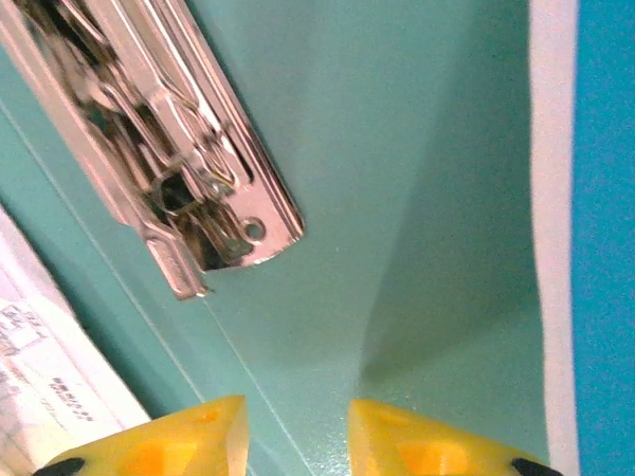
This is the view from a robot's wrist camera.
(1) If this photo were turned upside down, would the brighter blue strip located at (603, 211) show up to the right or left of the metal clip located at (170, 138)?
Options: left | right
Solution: left
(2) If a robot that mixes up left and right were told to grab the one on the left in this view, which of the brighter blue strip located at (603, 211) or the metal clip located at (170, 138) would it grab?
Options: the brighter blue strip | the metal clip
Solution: the brighter blue strip
